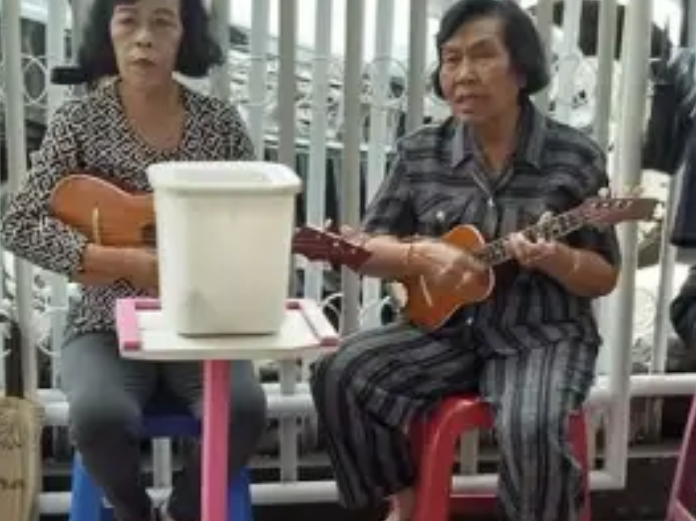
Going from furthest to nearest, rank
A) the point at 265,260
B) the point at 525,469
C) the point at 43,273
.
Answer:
1. the point at 43,273
2. the point at 525,469
3. the point at 265,260

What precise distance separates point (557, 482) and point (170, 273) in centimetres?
91

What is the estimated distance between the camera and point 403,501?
3301 mm

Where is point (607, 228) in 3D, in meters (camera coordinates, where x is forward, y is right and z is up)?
(3.03, 0.50, 0.06)

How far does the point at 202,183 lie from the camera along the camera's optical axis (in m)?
2.24

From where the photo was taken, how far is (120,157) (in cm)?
296

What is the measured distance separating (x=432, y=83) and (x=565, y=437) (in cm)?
84

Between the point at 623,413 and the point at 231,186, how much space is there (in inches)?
59.5

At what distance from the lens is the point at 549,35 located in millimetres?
3292

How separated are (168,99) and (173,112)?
0.03 metres

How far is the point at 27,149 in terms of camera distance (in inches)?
127

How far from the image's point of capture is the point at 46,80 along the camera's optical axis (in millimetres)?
3188

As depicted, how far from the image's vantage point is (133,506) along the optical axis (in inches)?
116

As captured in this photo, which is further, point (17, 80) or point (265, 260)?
point (17, 80)

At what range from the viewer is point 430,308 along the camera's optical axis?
9.94ft

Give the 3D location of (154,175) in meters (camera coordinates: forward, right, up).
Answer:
(2.28, -0.28, 0.12)

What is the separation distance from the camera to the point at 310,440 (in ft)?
11.6

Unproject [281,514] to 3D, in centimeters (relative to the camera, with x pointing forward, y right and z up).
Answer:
(346, -15, -57)

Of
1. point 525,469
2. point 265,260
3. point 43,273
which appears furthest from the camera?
point 43,273

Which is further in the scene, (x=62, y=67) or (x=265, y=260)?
(x=62, y=67)

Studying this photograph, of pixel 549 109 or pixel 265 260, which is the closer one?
pixel 265 260

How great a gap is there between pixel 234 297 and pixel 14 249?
79cm

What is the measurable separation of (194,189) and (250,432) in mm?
775
